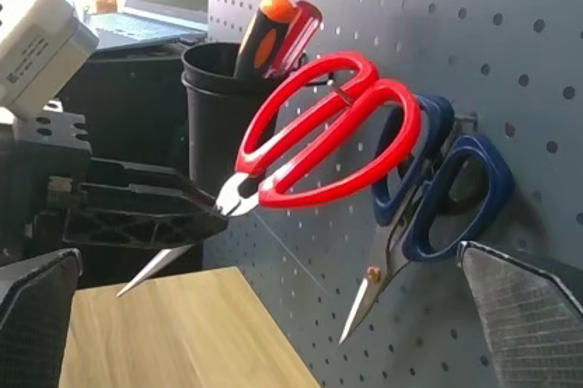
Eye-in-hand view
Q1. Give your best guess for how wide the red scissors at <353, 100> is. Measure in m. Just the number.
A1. 0.078

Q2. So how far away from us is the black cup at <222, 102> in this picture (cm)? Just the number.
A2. 37.7

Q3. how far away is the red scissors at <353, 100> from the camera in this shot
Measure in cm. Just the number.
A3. 24.4

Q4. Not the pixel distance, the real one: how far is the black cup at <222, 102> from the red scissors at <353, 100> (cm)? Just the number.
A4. 14.8

